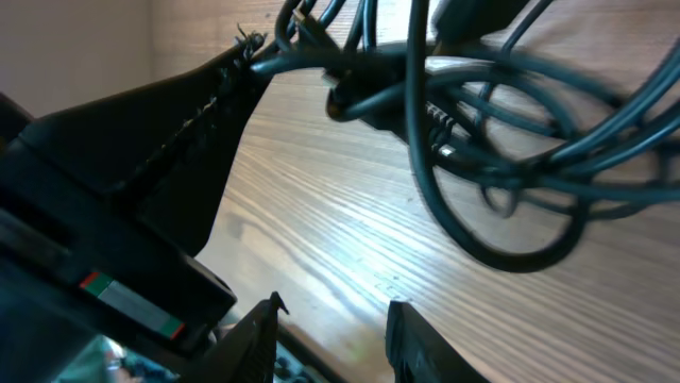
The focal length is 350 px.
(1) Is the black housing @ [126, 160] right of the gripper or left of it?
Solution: left
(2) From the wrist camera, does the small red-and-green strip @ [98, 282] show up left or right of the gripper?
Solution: left
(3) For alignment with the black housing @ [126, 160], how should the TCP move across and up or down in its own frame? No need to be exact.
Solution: left by 0.05 m, then up by 0.04 m
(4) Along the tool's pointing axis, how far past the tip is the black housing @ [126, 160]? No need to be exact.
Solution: 0.01 m
